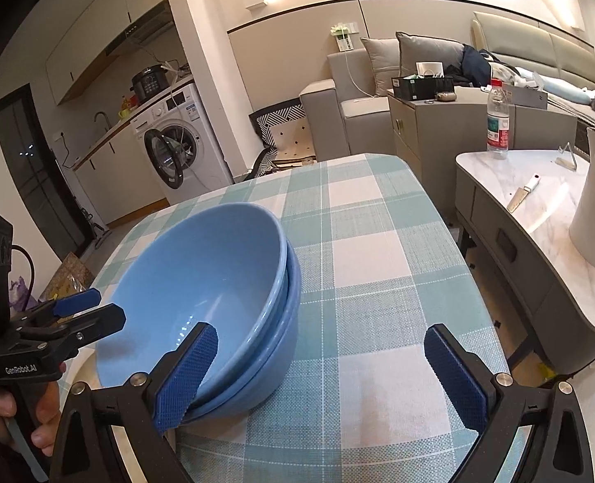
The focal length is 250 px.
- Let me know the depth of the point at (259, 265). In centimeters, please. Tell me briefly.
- Around 19.6cm.
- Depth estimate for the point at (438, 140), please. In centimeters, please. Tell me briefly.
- 60.7cm, roughly.
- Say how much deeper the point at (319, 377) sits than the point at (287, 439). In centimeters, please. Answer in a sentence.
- The point at (319, 377) is 3.3cm farther back.
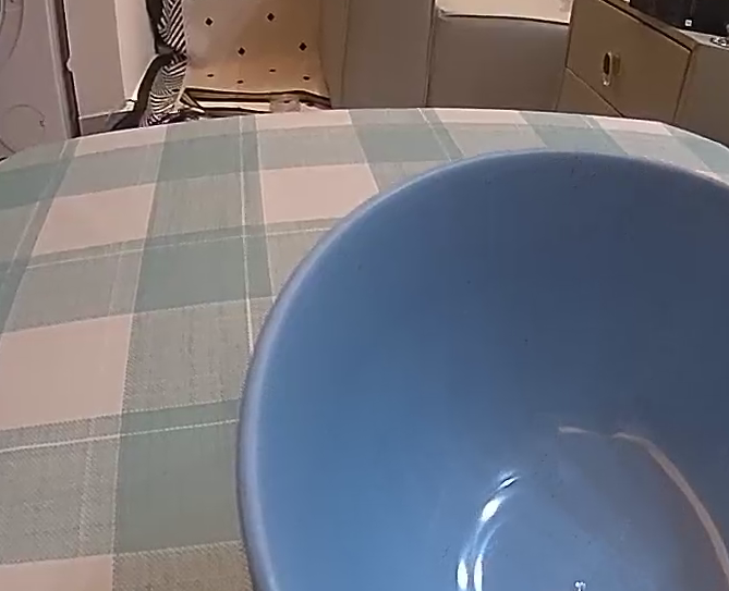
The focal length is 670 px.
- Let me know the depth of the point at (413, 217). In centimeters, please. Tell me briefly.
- Around 14.7cm.
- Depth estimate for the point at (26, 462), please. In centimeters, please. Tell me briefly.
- 25.4cm, roughly.
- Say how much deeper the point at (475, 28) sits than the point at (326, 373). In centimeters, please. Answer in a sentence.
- The point at (475, 28) is 119.8cm farther back.
